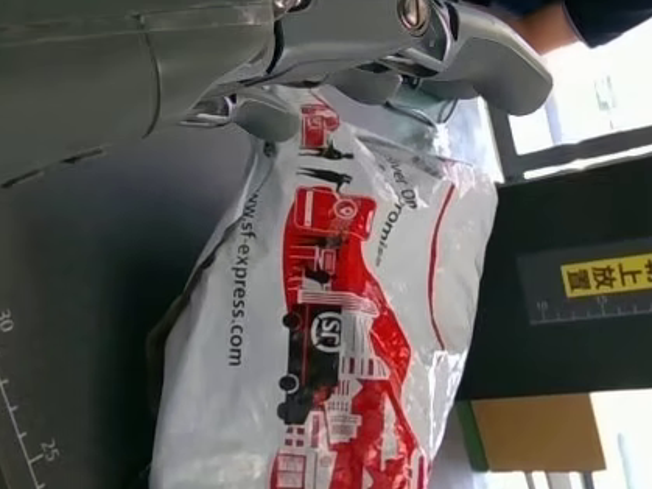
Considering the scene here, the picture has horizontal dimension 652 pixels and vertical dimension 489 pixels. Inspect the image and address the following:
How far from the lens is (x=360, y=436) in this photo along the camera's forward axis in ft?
0.825

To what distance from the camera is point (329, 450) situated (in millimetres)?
252

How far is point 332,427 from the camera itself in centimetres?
25.2

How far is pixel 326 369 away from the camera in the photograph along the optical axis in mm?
254

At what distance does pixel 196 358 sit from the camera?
0.253 meters

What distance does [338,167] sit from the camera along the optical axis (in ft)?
0.906

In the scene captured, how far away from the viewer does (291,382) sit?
0.253m

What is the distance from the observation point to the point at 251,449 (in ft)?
0.821
